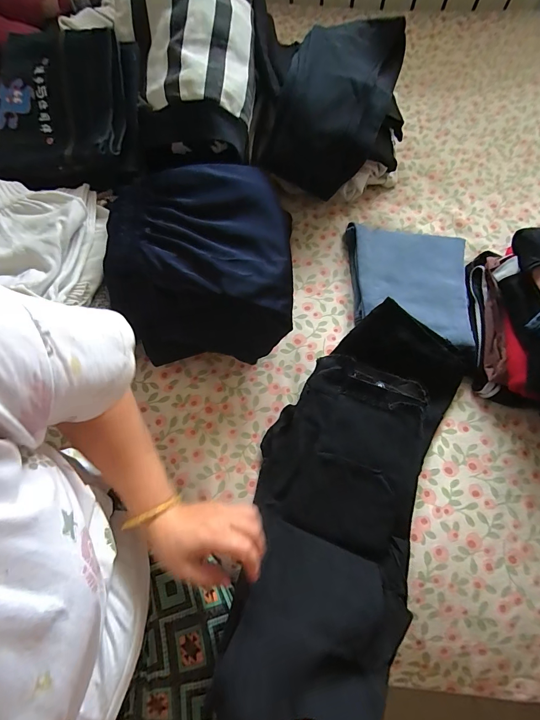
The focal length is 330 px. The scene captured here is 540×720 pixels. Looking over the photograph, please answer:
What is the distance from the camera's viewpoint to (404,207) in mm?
642

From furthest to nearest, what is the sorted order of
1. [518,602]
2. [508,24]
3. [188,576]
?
[508,24]
[518,602]
[188,576]

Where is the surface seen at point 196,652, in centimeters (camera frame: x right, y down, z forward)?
(-8.4, 33.3, 39.8)

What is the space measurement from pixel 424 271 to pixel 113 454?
1.771ft

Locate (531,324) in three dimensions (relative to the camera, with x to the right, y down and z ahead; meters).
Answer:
(0.356, -0.050, 0.449)

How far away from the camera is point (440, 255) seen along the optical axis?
57.4 centimetres

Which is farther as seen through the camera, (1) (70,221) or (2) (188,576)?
(1) (70,221)

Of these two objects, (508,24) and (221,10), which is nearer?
(221,10)

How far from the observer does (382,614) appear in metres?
0.412

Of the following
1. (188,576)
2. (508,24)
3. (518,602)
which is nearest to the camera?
(188,576)

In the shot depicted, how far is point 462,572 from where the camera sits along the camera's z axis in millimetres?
461

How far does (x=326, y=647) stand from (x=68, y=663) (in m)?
0.263

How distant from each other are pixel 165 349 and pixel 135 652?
1.130ft

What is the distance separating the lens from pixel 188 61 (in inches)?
18.37

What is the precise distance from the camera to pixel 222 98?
0.476 metres

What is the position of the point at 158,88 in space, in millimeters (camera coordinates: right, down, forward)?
(-166, -407, 477)

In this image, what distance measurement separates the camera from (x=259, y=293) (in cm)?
46.0

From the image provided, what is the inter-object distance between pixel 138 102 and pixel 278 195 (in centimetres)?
26.3

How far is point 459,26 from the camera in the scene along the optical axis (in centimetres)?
72.7

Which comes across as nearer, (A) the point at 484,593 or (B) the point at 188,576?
(B) the point at 188,576

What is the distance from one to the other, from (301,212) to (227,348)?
32.3 cm

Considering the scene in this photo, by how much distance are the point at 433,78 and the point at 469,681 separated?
109.1 cm

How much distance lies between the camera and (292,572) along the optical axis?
0.414 m
